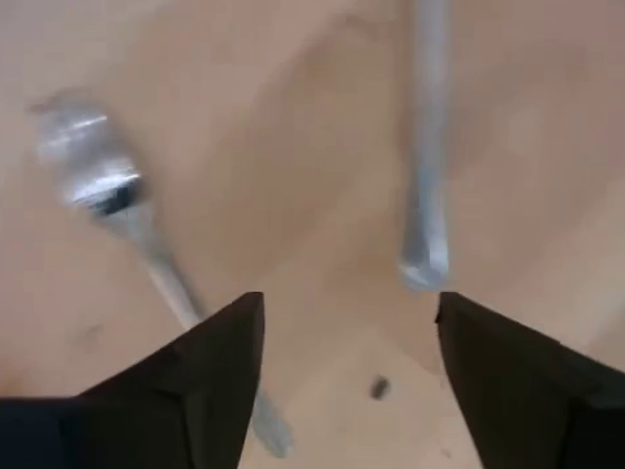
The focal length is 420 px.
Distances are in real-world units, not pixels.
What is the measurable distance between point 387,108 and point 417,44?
0.027 metres

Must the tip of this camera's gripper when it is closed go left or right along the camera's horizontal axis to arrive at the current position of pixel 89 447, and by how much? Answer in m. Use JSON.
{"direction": "left", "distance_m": 0.031}

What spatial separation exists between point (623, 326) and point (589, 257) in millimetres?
42

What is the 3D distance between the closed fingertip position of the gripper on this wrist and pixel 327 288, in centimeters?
6.8

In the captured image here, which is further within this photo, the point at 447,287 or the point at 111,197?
the point at 447,287

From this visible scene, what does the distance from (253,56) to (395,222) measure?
85 millimetres

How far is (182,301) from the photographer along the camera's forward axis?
17.0 cm

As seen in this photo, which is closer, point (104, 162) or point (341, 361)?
point (104, 162)

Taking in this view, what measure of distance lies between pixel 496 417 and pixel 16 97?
17.7 centimetres

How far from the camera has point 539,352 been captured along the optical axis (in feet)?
0.232

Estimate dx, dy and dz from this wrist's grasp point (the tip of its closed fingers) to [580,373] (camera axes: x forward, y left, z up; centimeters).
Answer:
(-4.6, -2.9, -0.1)

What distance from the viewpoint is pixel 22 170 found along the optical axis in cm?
15.4

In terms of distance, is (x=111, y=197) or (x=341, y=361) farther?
(x=341, y=361)

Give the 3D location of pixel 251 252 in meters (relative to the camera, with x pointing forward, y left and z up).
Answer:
(0.170, 0.024, -0.007)

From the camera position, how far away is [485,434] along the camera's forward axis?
82 mm

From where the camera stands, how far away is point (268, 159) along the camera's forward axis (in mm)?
164

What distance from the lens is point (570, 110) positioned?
177 mm

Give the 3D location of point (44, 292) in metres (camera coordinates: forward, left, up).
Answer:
(0.162, 0.103, -0.022)

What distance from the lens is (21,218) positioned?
0.157 meters

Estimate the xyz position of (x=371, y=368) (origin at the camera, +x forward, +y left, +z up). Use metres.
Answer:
(0.185, -0.026, -0.059)

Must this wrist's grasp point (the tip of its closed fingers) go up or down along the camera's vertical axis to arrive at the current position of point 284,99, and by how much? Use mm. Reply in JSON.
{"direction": "up", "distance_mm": 71}

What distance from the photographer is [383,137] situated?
169 millimetres

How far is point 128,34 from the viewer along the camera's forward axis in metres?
0.151

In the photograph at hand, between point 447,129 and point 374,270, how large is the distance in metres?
0.065

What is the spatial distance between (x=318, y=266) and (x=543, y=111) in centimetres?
11.5
